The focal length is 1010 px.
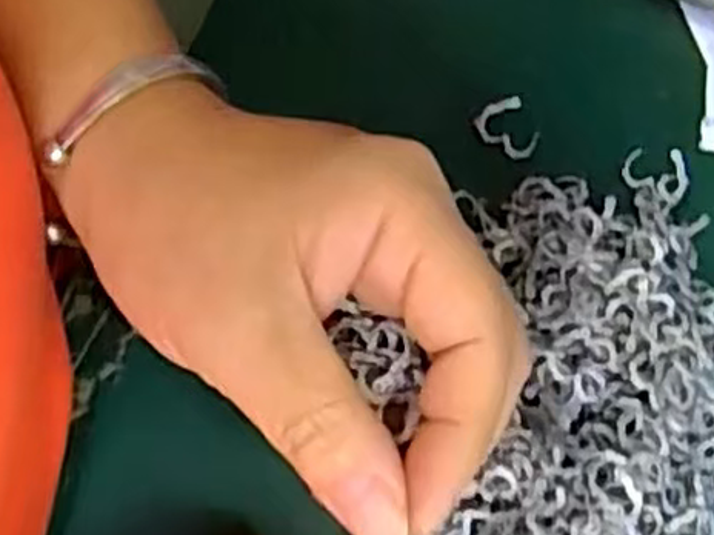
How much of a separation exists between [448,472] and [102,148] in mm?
100

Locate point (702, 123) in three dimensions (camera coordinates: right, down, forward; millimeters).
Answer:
(108, -45, 306)

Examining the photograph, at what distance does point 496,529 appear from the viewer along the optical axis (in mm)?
275

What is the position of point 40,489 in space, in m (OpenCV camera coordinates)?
(-0.079, 0.055, 0.268)

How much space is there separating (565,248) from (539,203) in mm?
21

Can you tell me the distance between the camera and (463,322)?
8.12 inches

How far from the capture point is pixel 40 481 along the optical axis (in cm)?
26.7

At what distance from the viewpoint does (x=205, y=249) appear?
0.670 feet

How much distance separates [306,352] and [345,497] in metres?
0.03

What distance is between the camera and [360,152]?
0.21 m

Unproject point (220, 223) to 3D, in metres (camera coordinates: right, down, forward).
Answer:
(-0.027, -0.009, 0.206)

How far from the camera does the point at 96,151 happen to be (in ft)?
0.73

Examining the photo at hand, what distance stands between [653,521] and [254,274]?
0.457ft

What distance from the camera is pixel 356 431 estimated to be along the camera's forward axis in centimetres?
20.7

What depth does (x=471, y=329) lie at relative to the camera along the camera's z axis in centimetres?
20.6

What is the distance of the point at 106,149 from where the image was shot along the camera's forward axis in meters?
0.22

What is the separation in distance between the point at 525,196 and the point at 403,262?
0.10 m

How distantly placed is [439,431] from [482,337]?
0.02m
